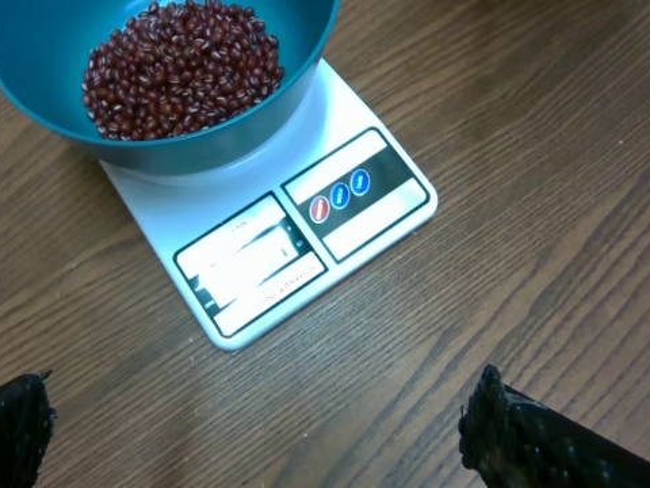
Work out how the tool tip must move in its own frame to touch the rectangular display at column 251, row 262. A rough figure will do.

Left 0.01 metres; down 0.04 metres; forward 0.14 metres

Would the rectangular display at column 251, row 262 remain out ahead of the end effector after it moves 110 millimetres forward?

Yes

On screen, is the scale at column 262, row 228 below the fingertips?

No

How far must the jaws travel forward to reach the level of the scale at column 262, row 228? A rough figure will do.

0.16 metres

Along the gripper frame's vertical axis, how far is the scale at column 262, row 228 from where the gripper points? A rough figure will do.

Down 0.03 metres

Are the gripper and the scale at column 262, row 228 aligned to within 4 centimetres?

Yes

